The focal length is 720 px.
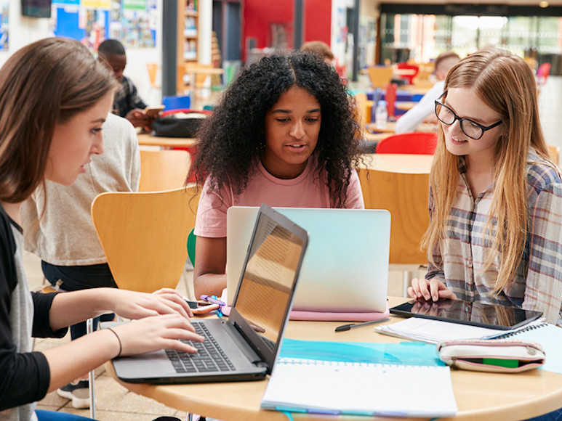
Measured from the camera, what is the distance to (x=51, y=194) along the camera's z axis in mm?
2618

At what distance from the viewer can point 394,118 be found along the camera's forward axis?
6944 millimetres

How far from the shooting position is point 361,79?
22.8 meters

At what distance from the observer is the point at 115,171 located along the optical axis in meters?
2.77

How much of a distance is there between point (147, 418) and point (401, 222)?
133 centimetres

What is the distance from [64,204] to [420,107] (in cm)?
280

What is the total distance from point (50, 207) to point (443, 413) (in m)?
1.90

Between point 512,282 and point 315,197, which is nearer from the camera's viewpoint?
point 512,282

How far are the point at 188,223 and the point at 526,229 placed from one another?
1.34m

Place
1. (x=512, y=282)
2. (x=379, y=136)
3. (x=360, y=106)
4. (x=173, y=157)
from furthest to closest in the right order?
(x=360, y=106) → (x=379, y=136) → (x=173, y=157) → (x=512, y=282)

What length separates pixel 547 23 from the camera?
31303mm

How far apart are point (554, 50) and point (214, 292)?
33.1 meters

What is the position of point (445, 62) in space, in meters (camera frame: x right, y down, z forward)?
(1.40, -1.26, 6.19)

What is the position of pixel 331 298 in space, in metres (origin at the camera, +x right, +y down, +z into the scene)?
(0.11, 0.19, 1.52)

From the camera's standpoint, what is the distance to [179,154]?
3439 mm

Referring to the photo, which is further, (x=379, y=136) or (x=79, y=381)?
(x=379, y=136)

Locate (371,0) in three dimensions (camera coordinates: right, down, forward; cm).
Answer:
(339, -787, 2711)

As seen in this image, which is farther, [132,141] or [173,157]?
[173,157]

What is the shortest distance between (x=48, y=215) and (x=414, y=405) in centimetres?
188

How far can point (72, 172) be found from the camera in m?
1.24

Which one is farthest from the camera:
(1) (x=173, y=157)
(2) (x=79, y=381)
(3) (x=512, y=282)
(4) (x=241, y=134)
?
(1) (x=173, y=157)

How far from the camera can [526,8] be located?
98.8 feet

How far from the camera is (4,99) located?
45.3 inches
